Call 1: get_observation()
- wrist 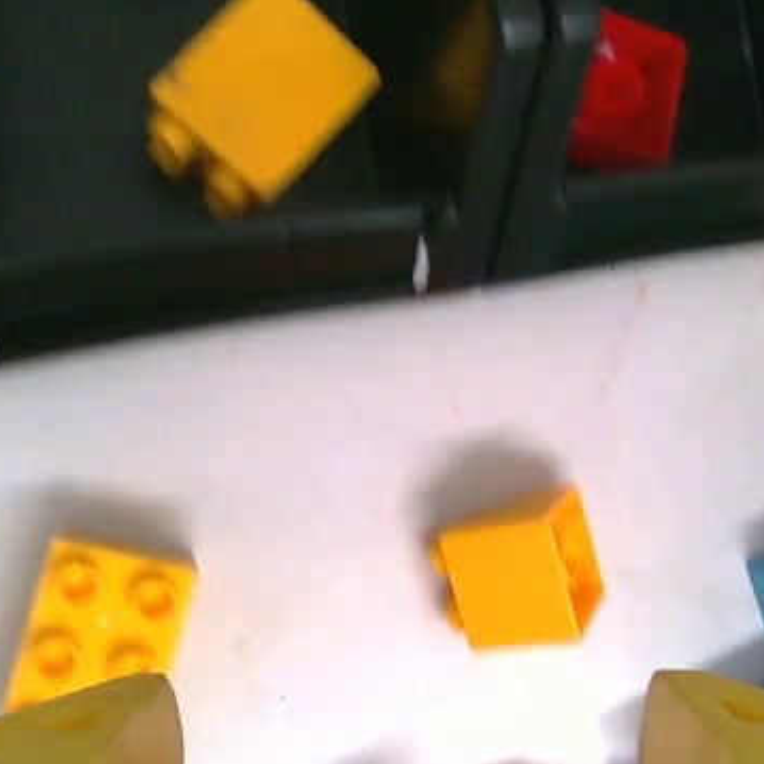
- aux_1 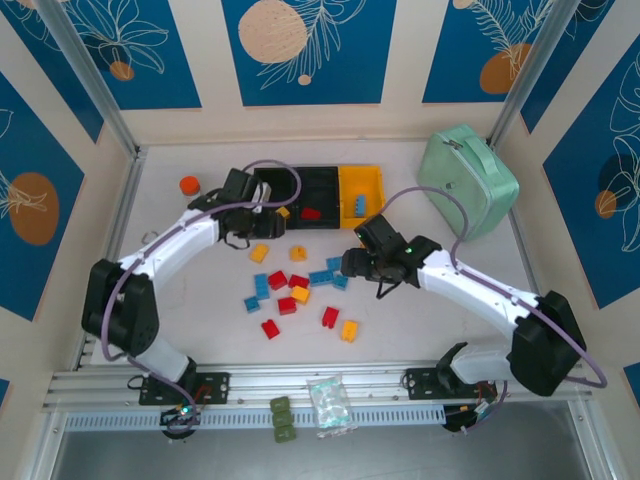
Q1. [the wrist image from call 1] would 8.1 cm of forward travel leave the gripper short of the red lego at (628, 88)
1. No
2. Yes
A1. 2. Yes

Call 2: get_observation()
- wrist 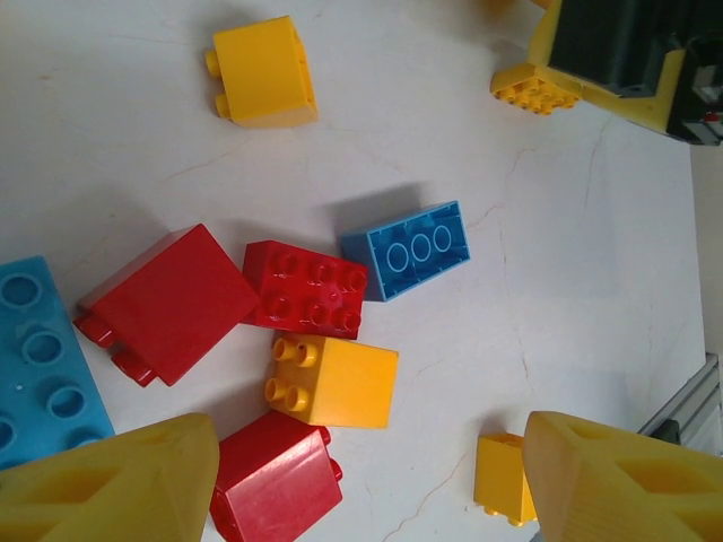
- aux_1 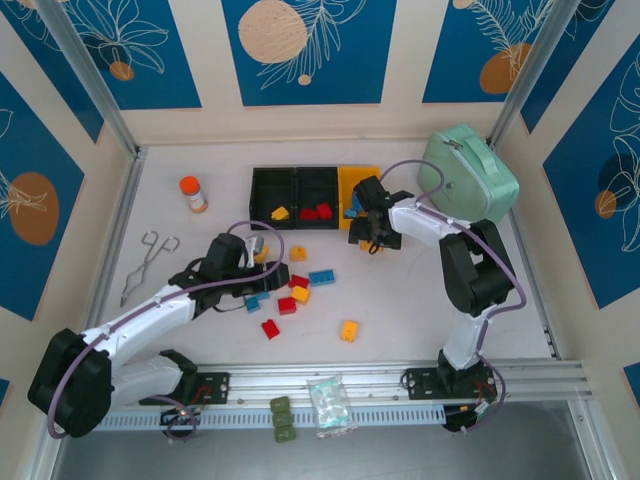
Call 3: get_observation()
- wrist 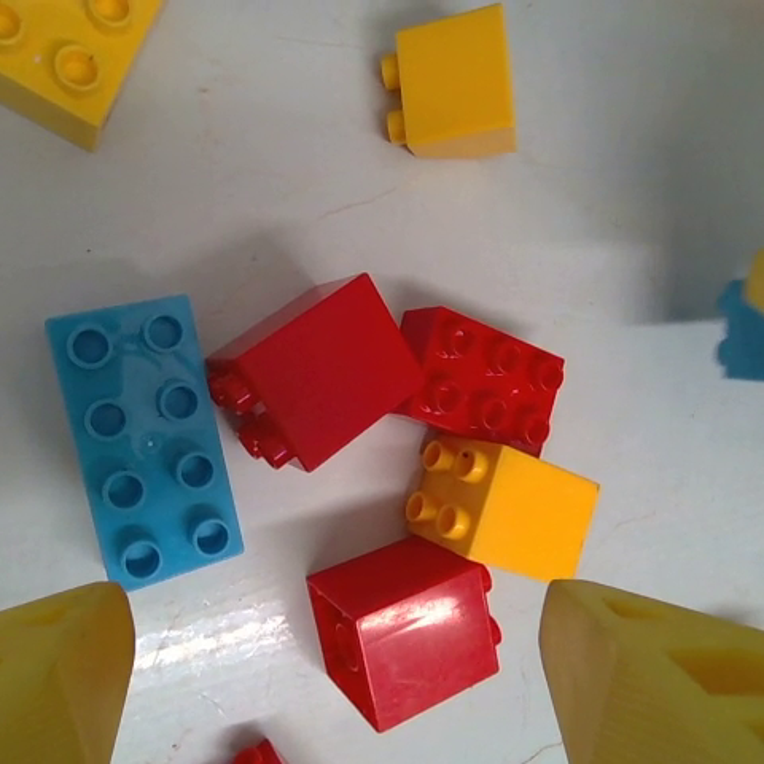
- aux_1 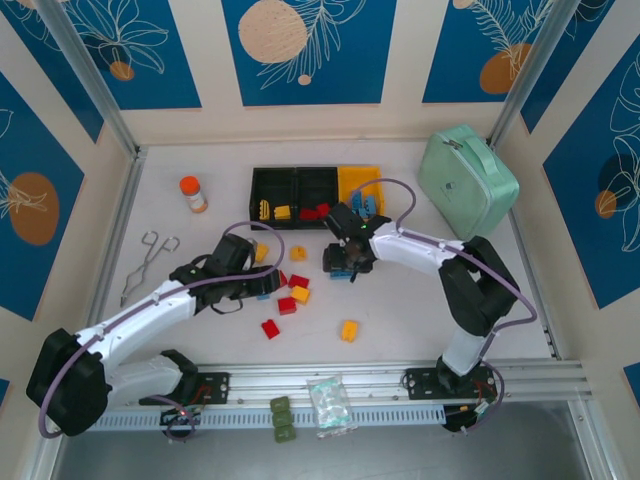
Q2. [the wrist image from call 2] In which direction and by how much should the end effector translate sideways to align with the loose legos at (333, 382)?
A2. 1.2 cm to the left

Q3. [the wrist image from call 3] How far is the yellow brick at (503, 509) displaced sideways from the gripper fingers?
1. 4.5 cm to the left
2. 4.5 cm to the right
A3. 2. 4.5 cm to the right

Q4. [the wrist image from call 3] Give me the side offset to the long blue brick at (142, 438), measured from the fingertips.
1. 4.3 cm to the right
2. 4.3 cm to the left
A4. 2. 4.3 cm to the left

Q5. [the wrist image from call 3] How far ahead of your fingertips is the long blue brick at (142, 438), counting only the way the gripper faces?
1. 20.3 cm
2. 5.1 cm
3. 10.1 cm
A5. 2. 5.1 cm

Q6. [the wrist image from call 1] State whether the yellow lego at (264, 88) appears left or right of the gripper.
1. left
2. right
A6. 1. left

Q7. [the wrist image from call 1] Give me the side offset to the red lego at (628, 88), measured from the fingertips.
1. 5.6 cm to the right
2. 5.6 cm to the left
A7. 1. 5.6 cm to the right

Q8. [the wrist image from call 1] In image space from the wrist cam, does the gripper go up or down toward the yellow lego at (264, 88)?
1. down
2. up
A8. 2. up

